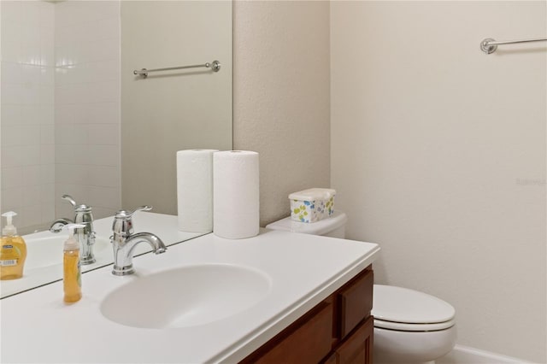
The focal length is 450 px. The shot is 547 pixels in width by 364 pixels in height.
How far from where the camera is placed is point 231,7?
1557 mm

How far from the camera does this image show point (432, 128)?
1968mm

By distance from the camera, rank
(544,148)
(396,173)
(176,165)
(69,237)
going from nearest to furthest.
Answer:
(69,237) < (176,165) < (544,148) < (396,173)

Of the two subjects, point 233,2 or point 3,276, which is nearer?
point 3,276

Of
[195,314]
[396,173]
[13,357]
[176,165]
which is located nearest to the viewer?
[13,357]

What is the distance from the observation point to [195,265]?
1152mm

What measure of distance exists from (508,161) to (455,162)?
0.68ft

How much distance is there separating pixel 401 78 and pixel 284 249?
44.0 inches

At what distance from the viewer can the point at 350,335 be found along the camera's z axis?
121cm

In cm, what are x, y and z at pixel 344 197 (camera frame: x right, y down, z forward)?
(35, 8, 222)

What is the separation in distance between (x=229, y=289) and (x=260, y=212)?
0.58m

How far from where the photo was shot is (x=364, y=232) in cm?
218

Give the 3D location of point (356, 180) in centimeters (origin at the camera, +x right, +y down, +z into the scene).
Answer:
(40, -1, 217)

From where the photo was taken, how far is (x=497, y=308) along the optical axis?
189 cm

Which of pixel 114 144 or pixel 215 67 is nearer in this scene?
pixel 114 144

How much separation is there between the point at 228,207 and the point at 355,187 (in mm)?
949

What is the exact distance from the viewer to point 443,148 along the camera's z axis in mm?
1951

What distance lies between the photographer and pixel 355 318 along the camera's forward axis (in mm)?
1217

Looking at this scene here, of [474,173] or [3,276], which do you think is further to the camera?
[474,173]

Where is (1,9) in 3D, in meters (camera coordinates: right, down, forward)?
(-0.56, -0.35, 0.92)

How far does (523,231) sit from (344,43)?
1148 millimetres

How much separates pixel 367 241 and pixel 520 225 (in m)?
0.66

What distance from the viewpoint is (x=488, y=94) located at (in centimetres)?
184
